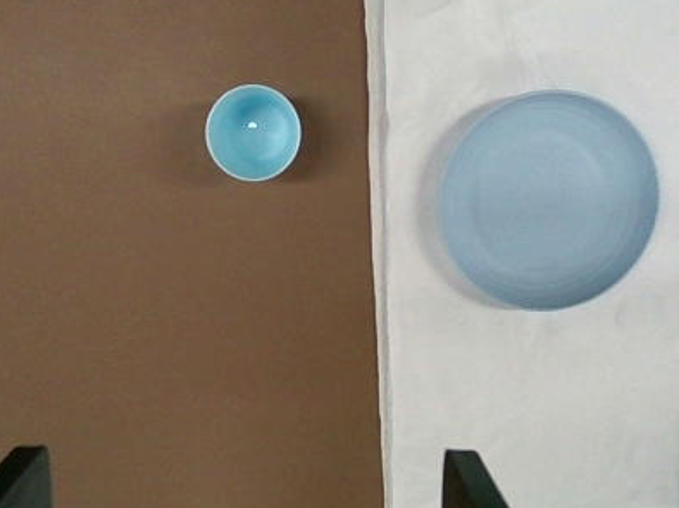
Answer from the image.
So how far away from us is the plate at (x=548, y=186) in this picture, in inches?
24.0 in.
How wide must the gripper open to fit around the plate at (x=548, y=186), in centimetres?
19.7 cm.
